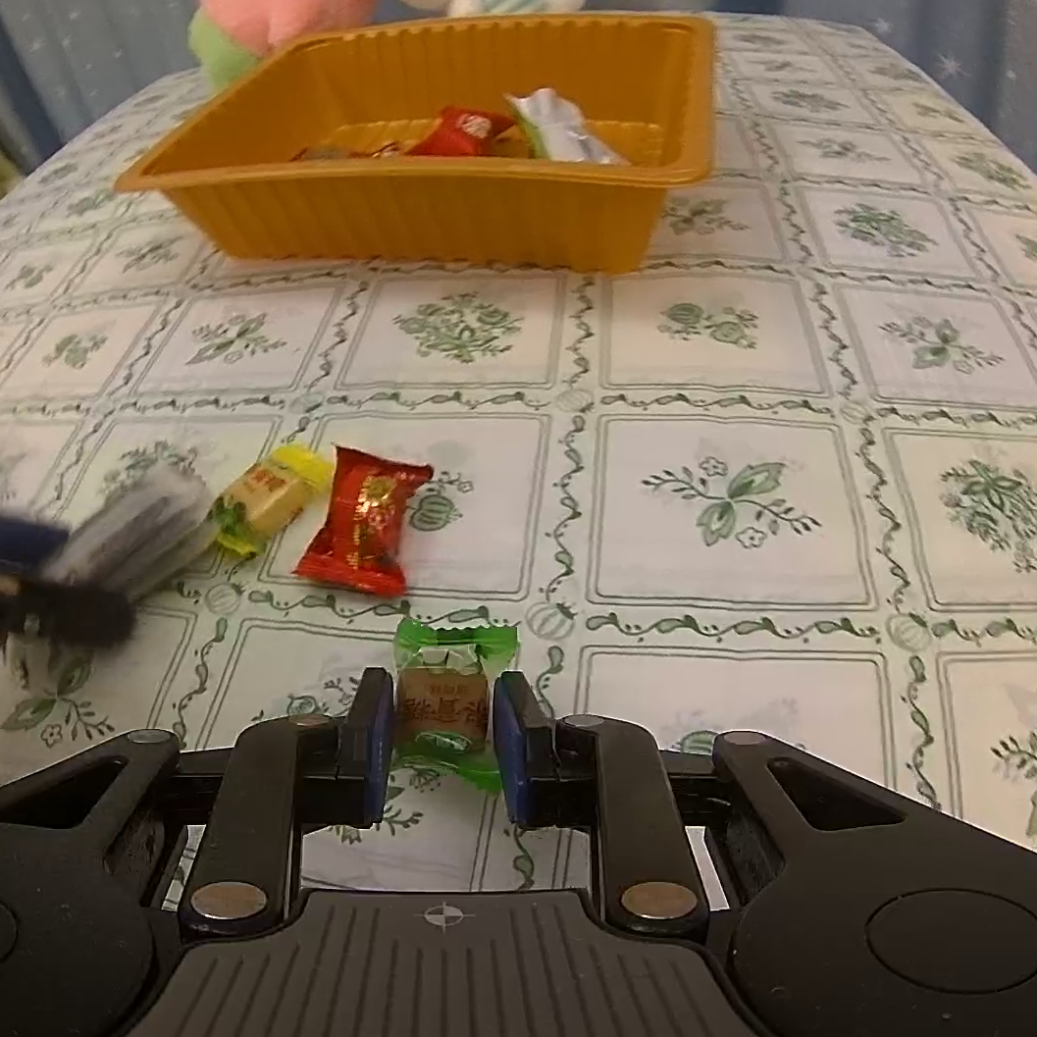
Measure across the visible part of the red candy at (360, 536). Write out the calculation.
True size ~ 4.1 cm
Opposite edges: (348, 587), (379, 458)
Apparent size = sqrt((379 - 348)**2 + (587 - 458)**2) = 133 px
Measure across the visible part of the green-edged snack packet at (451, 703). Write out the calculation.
True size ~ 2.9 cm
Opposite edges: (446, 771), (457, 628)
Apparent size = sqrt((457 - 446)**2 + (771 - 628)**2) = 143 px
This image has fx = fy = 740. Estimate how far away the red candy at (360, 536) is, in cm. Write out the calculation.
Depth = focal length * true size / apparent size = 740 * 4.1 / 133 = 22.8 cm
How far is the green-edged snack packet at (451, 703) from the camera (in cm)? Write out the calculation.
Depth = focal length * true size / apparent size = 740 * 2.9 / 143 = 15.0 cm
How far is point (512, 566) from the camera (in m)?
0.210
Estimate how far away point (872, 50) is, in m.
0.458
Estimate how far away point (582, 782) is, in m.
0.089
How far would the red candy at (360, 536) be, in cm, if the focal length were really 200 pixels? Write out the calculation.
Depth = focal length * true size / apparent size = 200 * 4.1 / 133 = 6.2 cm
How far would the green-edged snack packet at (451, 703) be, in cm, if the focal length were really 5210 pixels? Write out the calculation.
Depth = focal length * true size / apparent size = 5210 * 2.9 / 143 = 105.7 cm
